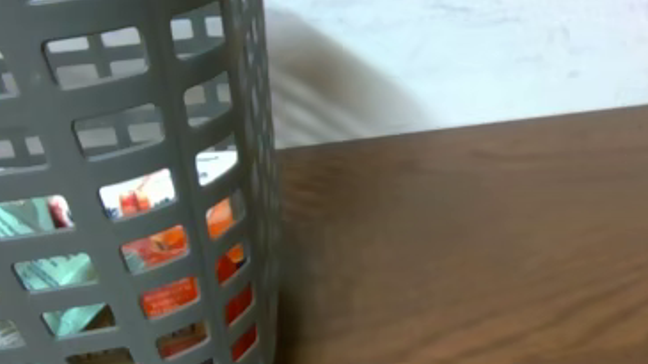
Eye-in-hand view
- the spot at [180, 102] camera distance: 0.187 metres.
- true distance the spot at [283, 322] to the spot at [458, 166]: 0.253 metres.
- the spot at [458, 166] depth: 0.548 metres.
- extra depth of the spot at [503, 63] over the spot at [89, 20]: 0.436 metres.
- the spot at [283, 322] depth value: 0.382 metres.
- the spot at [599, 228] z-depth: 0.425 metres.
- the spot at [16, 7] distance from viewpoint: 0.158 metres.
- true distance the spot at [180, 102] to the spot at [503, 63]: 0.484 metres.
